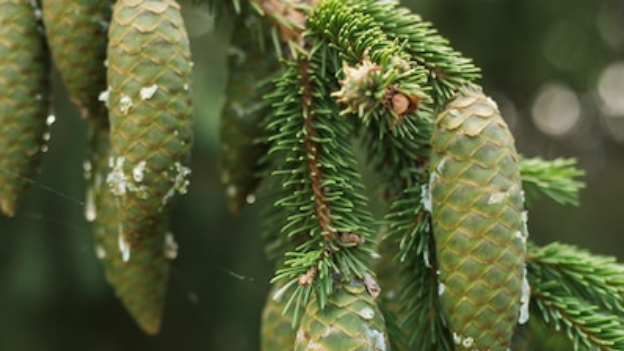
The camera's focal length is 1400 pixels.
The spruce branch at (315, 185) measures 1 in across.
